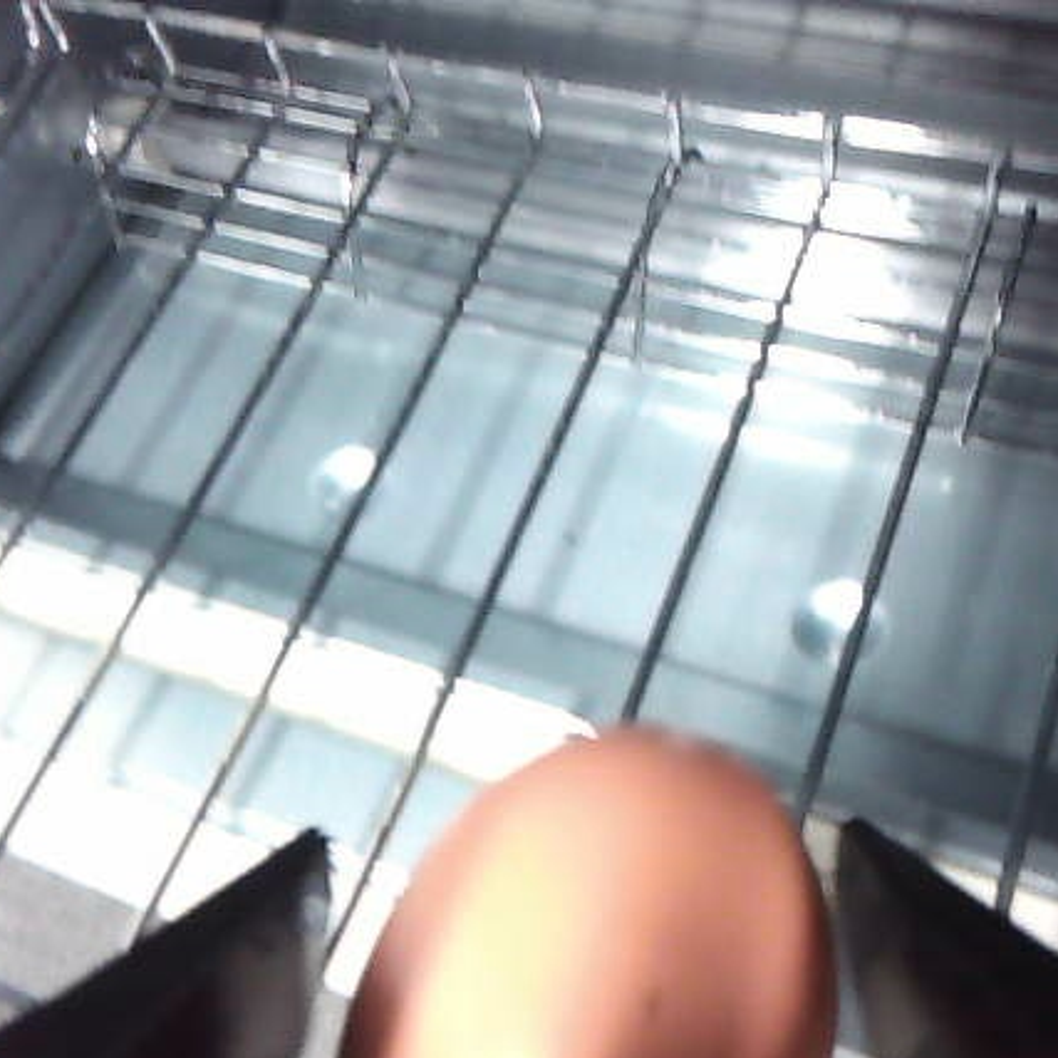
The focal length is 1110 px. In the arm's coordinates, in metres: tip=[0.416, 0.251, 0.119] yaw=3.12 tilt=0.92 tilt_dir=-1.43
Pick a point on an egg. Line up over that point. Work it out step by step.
Egg: pixel (590, 977)
Spot straight below the gripper: (591, 859)
Error right in the image ≈ 0.003 m
Error up in the image ≈ -0.017 m
Image right, in the arm's axes = (cos(yaw), sin(yaw)) = (cos(3.12), sin(3.12)) = (-1.000, 0.022)
Image up, in the arm's axes = (-sin(yaw), cos(yaw)) = (-0.022, -1.000)
Move = error right × image right + error up × image up = 0.003 × (-1.000, 0.022) + (-0.017) × (-0.022, -1.000) = (-0.003, 0.017) m
New position = tip + move = (0.416, 0.251) + (-0.003, 0.017) = (0.413, 0.268) m
Length of the move = √((-0.003)² + 0.017²) = 0.017 m
Already lined up (within 0.02 m)? 0.017 < 0.02, so yes
